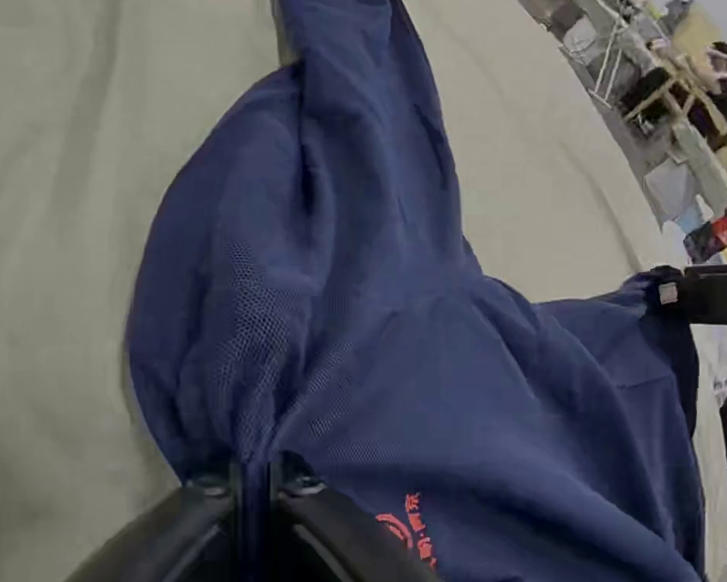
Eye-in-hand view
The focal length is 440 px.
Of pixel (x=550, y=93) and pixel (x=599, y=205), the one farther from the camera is pixel (x=550, y=93).
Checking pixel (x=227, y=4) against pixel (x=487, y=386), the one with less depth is pixel (x=487, y=386).
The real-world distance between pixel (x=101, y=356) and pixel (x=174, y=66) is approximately 15.9 cm.
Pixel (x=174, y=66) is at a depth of 19.8 cm.
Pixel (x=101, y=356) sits 13.1 cm from the camera.
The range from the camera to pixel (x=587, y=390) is 24.4 cm.
